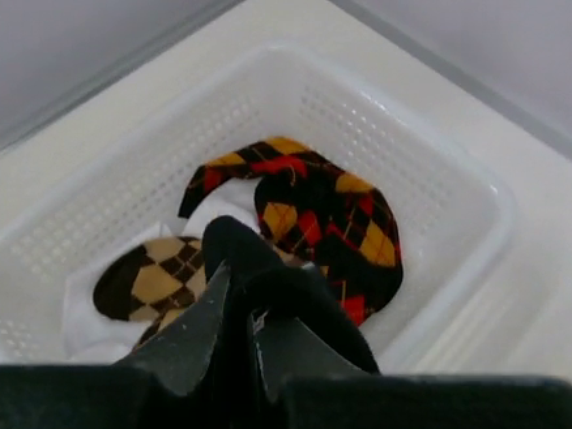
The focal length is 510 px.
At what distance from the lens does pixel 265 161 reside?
18.56 inches

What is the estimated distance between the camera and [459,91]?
0.555 meters

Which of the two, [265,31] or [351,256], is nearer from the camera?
[351,256]

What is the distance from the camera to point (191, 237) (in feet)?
1.436

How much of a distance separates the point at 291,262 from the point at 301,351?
0.340 metres

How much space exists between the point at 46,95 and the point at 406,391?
65.3cm

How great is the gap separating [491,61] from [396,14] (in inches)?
4.99

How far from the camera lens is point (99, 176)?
1.299ft

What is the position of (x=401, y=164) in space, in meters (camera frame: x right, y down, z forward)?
(0.095, -0.041, 0.429)

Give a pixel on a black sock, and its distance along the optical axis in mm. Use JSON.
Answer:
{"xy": [272, 277], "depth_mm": 113}

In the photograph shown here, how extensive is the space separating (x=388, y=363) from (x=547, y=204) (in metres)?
0.269

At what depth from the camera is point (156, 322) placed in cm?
40.9

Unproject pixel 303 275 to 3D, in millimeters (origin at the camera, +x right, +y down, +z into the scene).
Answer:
(4, 14, 115)

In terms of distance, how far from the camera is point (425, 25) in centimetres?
58.2

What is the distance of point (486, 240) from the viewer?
356 mm

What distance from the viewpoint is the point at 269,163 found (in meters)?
0.467

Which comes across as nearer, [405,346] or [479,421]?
[479,421]

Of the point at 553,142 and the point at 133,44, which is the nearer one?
the point at 553,142
